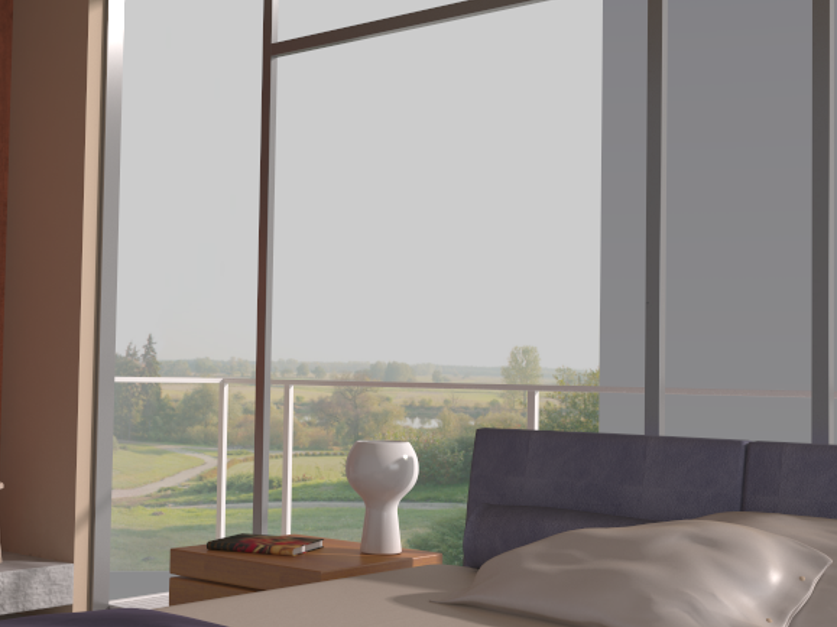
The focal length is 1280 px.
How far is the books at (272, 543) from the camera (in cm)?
397.6
